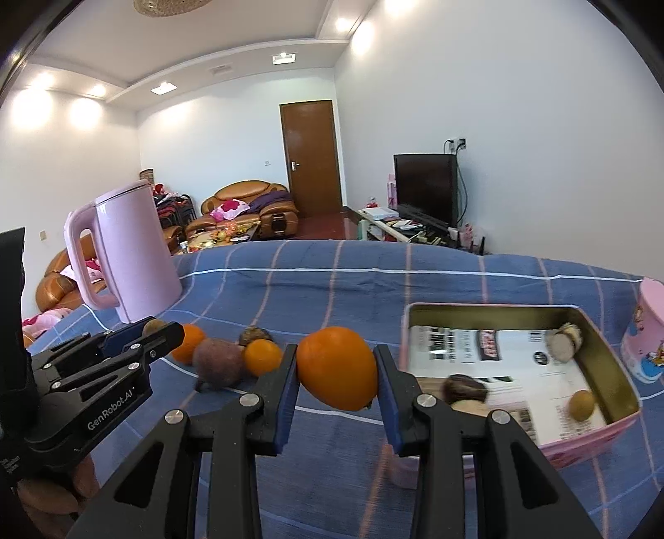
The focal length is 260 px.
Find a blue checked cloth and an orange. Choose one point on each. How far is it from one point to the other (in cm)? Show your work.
Blue checked cloth: at (328, 485), depth ≈ 12.7 cm
Orange: at (337, 369), depth ≈ 9.8 cm
Gap across the image ≈ 9.6 cm
Depth gap = 12.7 - 9.8 = 2.9 cm
Distance = sqrt(gap across the image^2 + depth gap^2) = sqrt(9.6^2 + 2.9^2) = 10.0 cm
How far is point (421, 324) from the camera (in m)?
0.238
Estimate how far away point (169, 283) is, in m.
0.369
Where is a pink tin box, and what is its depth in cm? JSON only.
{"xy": [535, 319], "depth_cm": 20.4}
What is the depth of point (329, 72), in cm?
324.9
